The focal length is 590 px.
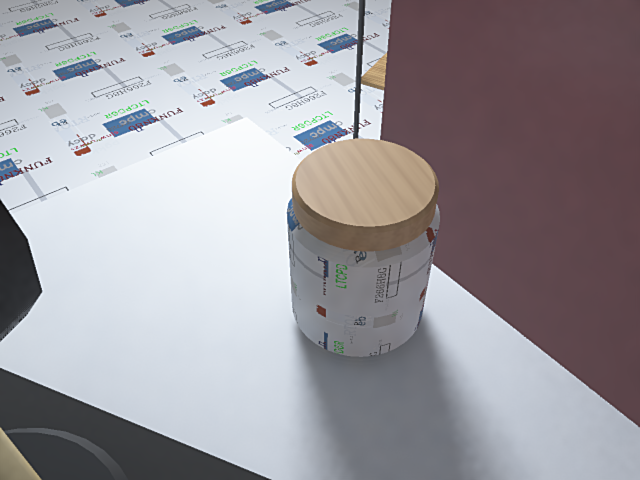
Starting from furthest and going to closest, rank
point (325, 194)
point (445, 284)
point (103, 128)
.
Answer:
point (103, 128) > point (445, 284) > point (325, 194)

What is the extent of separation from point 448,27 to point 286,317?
29.3 cm

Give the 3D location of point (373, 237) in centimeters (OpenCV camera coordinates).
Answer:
(2.3, -0.1, 24.9)

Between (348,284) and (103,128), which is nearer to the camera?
(348,284)

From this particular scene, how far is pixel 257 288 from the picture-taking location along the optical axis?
0.347 metres

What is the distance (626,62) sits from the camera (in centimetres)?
37.9

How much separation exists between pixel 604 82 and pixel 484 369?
0.223m

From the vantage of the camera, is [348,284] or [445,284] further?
[445,284]

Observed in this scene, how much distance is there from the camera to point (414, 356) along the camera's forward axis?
12.32 inches

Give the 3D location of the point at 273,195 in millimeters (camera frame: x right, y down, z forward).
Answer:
(-32, -31, 407)

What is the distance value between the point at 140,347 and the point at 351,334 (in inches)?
4.55

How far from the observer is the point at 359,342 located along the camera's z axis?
297 millimetres

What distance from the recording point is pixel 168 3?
2167mm

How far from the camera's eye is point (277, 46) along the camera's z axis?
6.319 ft

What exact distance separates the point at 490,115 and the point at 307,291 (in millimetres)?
282

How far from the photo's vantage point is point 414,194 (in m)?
0.262

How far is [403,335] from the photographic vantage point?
30.6 cm

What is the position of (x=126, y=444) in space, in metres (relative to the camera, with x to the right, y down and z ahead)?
(-0.091, 0.096, 0.277)

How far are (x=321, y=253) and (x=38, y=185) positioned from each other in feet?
4.436

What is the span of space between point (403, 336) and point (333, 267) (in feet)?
0.227

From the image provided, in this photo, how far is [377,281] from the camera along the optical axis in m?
0.265

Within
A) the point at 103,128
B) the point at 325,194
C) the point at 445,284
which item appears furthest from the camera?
the point at 103,128
